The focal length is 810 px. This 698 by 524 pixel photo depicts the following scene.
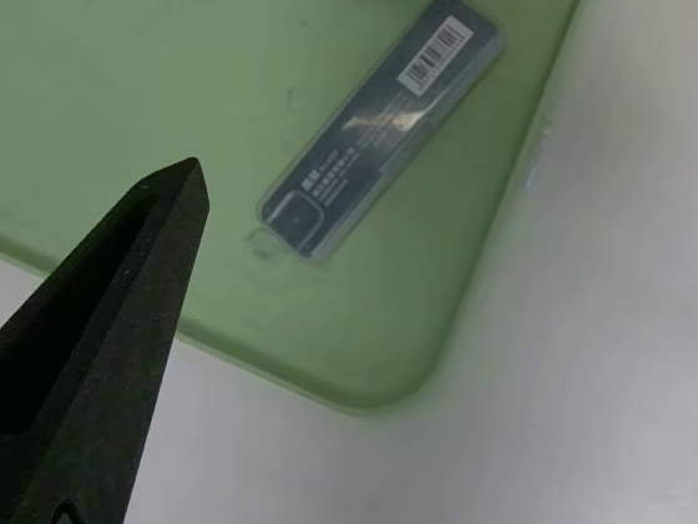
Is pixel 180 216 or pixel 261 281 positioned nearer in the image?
pixel 180 216

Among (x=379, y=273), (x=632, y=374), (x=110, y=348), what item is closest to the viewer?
(x=110, y=348)

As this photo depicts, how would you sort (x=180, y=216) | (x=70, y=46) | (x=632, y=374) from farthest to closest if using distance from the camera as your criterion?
(x=70, y=46) → (x=632, y=374) → (x=180, y=216)

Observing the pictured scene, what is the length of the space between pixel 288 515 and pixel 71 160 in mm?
186

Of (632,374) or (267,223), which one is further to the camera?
(267,223)

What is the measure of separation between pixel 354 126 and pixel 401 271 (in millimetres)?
63

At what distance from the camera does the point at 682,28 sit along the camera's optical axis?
0.317 m

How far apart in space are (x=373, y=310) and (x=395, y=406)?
4.0cm

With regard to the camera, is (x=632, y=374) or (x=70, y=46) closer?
(x=632, y=374)

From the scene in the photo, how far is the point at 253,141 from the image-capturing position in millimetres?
360

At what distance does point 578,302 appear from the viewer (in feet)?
1.043

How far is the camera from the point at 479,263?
1.078 ft

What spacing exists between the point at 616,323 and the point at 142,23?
0.250 metres

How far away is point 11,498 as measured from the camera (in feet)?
0.230

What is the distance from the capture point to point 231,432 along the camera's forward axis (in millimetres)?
352

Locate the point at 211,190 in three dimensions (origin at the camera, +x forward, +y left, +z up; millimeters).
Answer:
(363, 59, 32)

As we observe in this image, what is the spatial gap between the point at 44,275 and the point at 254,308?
96 millimetres

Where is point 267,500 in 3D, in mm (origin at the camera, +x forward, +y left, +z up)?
(345, 33, -98)

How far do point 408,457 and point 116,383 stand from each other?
0.831 ft

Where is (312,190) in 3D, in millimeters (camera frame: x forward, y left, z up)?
(336, 14, 30)

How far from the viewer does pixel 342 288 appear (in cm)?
34.3

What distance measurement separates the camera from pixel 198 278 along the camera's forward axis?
14.20 inches

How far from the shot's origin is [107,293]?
0.093 metres
